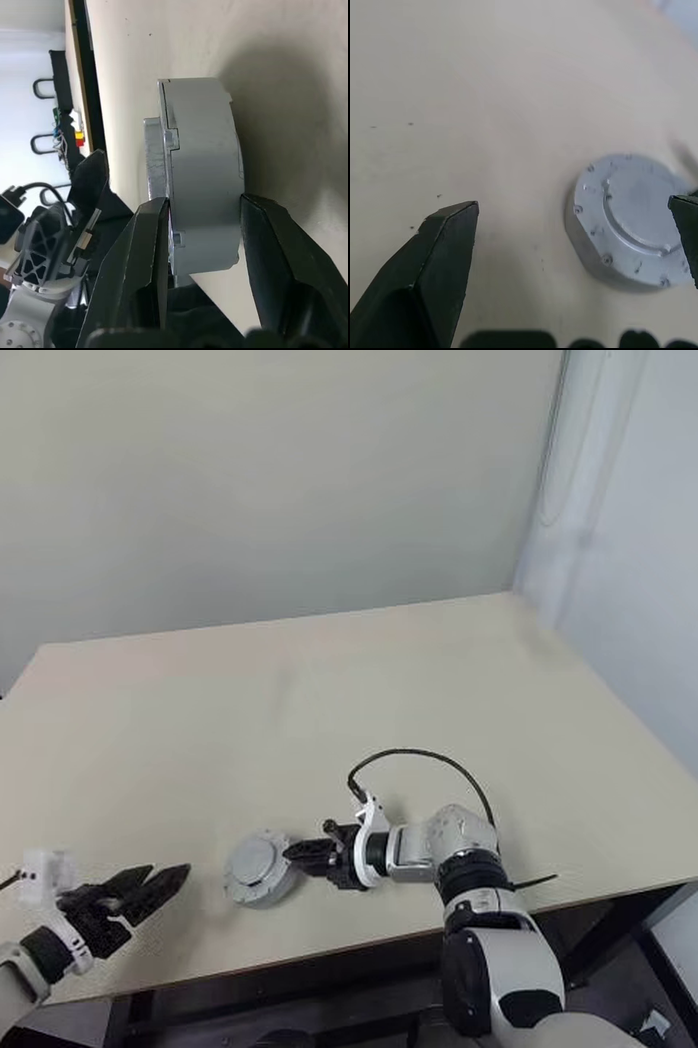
Query: Answer this for the image: point (641, 207) closer to the camera than point (559, 287)?
[A] No
[B] Yes
Result: A
Query: Answer this for the image: point (440, 332) closer to the camera than point (641, 245)?
[A] Yes
[B] No
Result: A
Query: Answer this for the image: the lid at (639, 211) closer to the camera than point (447, 227)?
[A] Yes
[B] No
Result: B
